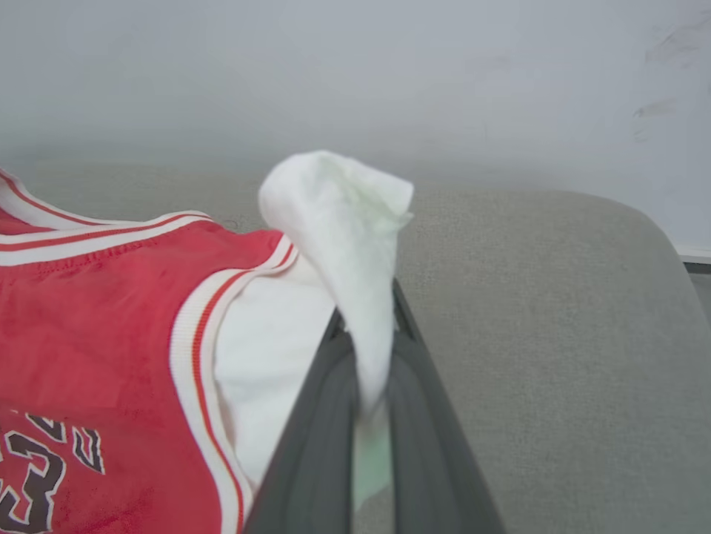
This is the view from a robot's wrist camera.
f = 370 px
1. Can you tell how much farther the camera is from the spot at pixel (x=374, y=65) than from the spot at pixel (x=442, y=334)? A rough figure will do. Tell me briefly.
By about 14 cm.
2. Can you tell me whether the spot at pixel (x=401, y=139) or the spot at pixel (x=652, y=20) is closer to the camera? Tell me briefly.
It's the spot at pixel (x=652, y=20).
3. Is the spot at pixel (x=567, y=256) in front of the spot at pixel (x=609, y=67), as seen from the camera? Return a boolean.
True
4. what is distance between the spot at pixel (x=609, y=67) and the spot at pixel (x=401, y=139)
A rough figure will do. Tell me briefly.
That's roughly 27 cm.
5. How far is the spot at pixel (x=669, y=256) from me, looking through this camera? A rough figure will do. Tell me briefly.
Roughly 37 cm from the viewpoint.
